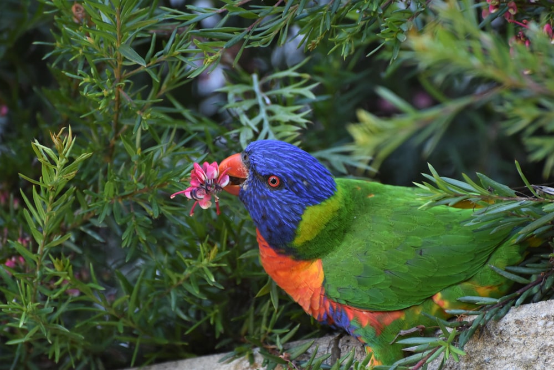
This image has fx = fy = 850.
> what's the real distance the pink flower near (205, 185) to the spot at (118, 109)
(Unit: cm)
Around 4.8 cm, point to point.
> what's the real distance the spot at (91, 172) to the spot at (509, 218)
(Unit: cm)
Around 17.7 cm, point to point.
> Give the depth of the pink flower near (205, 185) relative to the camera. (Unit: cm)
About 34.3 cm from the camera.
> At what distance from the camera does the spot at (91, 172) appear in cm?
It's roughly 37.1 cm from the lens.
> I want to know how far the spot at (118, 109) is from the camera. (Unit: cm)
Depth: 34.8 cm.
